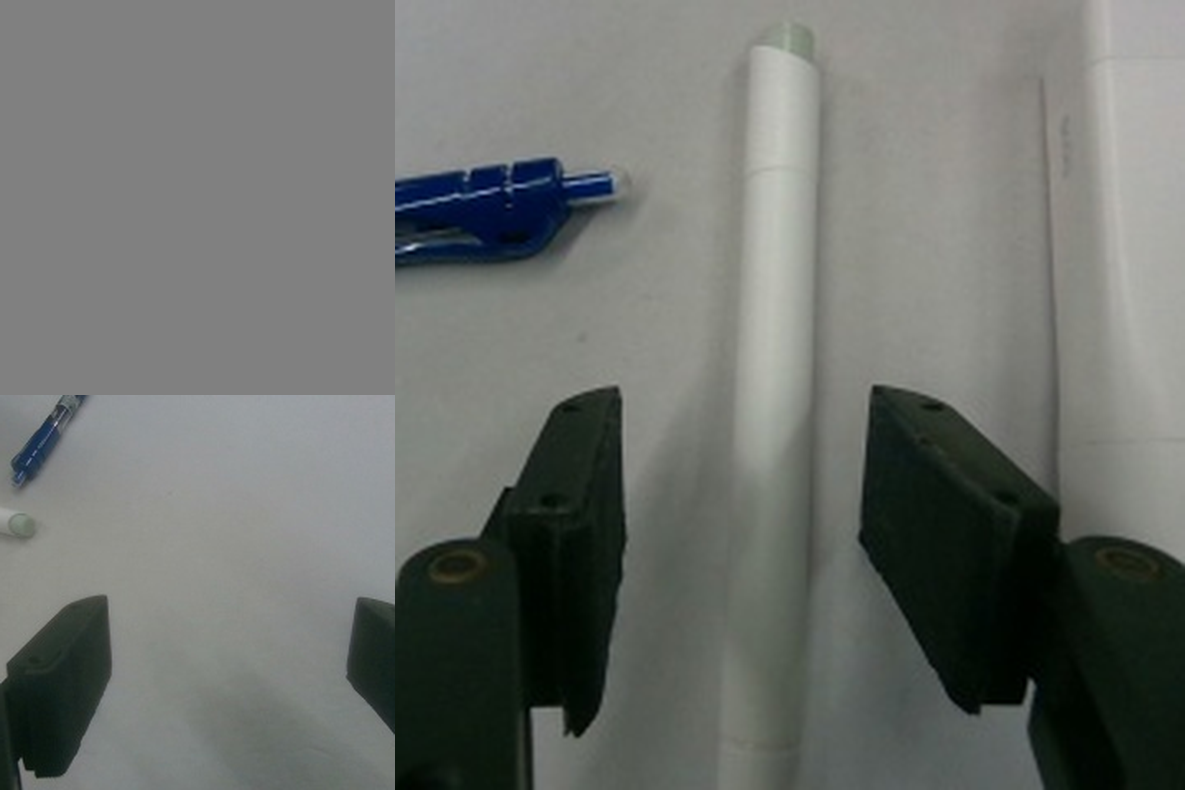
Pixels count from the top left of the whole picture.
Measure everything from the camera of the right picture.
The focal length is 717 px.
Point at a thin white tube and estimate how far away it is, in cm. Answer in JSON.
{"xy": [775, 330], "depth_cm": 12.7}
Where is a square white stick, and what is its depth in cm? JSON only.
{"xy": [1153, 298], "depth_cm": 10.3}
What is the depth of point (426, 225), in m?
0.130
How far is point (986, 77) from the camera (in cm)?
13.6
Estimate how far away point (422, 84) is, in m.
0.147
